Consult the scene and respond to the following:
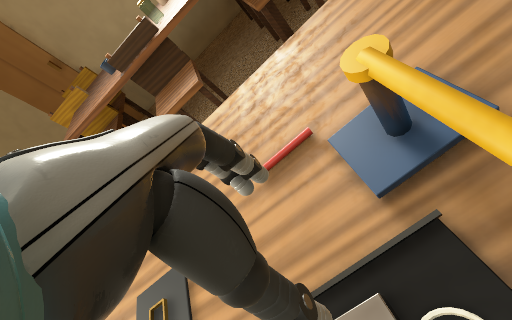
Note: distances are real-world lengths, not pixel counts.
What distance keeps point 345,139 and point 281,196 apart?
0.146m

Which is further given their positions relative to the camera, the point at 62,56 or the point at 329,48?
the point at 62,56

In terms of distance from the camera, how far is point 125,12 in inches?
118.45

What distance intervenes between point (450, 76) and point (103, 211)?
0.468m

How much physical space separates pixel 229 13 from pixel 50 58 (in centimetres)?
212.9

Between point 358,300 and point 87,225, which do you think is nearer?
point 87,225

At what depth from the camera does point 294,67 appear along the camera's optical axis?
62.9 cm

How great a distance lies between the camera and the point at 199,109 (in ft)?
9.075

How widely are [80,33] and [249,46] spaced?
1.947 meters

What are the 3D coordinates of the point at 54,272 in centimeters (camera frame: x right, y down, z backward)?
(-3.8, 2.1, -5.0)

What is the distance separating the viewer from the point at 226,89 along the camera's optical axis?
8.542 ft

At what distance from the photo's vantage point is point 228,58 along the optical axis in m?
2.917

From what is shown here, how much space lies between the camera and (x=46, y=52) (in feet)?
9.709

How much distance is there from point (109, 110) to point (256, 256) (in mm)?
3028

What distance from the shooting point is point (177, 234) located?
81mm

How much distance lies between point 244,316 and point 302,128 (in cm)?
33.7

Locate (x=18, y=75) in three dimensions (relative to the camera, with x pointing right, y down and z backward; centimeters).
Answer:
(-268.4, -95.5, -301.0)

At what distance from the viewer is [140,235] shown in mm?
69

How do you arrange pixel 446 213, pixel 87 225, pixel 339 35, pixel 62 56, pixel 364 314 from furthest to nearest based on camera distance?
pixel 62 56
pixel 339 35
pixel 446 213
pixel 364 314
pixel 87 225

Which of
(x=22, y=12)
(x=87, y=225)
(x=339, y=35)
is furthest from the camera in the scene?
(x=22, y=12)

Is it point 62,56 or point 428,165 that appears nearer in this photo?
point 428,165

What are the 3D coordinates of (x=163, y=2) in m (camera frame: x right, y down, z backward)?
(-0.788, -1.341, -2.269)

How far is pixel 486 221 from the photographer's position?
283 mm
